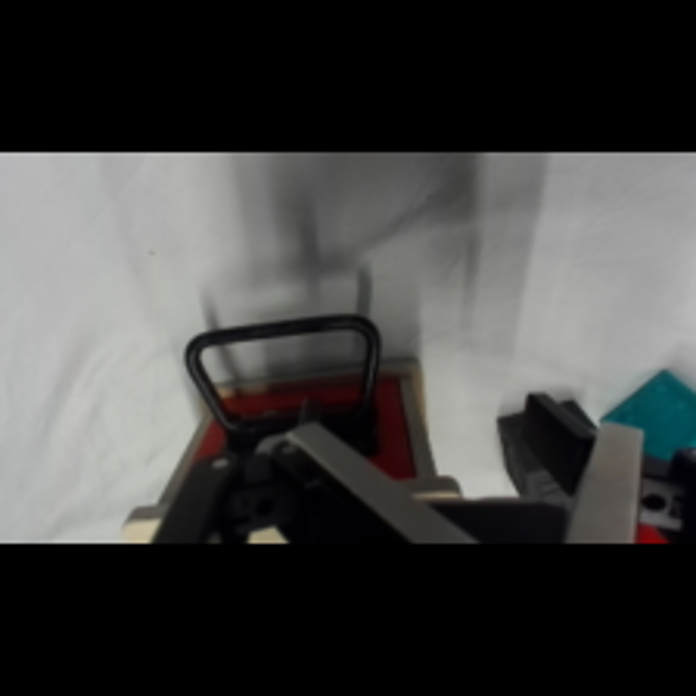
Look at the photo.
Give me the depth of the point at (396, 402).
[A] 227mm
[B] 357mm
[A]
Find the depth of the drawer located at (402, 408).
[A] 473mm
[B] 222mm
[B]
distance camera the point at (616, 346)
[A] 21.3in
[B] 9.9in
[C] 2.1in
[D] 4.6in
[B]
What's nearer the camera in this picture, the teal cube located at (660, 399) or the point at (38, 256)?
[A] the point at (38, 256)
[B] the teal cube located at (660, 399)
[A]
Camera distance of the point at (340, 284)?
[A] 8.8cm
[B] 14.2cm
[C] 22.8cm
[C]
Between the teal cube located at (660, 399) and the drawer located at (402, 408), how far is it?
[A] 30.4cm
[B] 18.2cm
[B]
